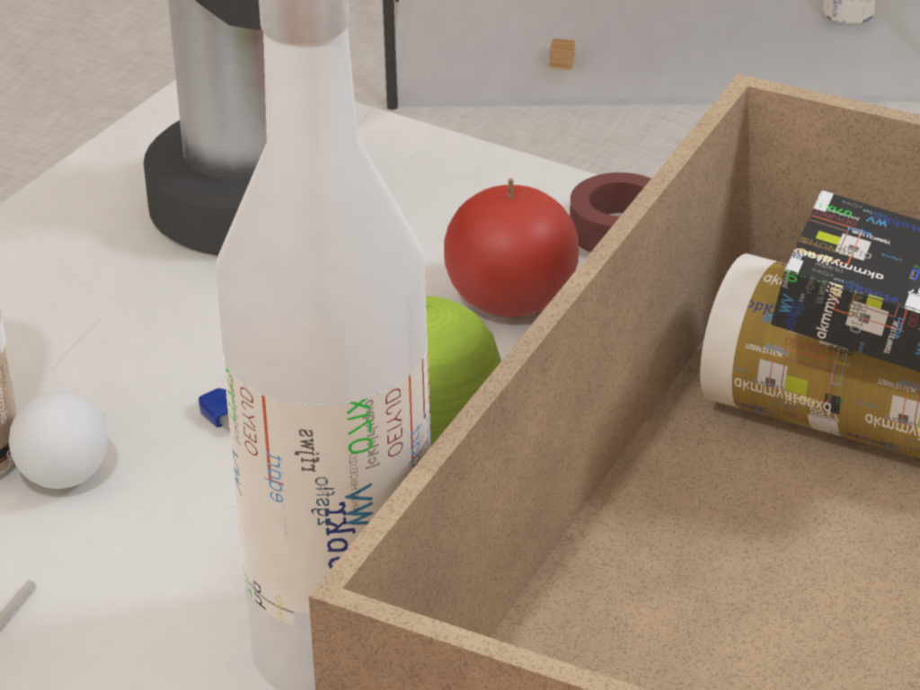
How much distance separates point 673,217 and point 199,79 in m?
0.26

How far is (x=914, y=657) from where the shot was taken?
960 mm

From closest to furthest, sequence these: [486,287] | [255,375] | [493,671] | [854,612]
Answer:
[493,671], [255,375], [854,612], [486,287]

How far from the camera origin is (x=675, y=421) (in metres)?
1.09

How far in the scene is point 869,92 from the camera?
2772 millimetres

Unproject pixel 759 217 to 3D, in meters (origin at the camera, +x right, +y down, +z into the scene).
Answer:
(0.142, -0.060, 1.136)

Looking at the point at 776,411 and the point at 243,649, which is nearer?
the point at 243,649

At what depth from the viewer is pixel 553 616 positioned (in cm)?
98.3

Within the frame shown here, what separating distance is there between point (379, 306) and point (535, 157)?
1.480 feet

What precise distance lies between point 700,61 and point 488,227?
1758mm

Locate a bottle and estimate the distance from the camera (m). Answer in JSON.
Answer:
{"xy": [315, 336], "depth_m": 0.841}

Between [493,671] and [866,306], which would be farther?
[866,306]

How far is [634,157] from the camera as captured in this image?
2684 mm

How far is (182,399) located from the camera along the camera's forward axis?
1.11m

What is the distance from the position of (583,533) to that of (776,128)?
0.22 meters

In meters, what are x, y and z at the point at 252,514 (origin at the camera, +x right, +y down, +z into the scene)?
(-0.079, 0.064, 0.907)

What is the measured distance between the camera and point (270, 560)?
913 mm

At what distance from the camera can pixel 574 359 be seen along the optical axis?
98.0cm
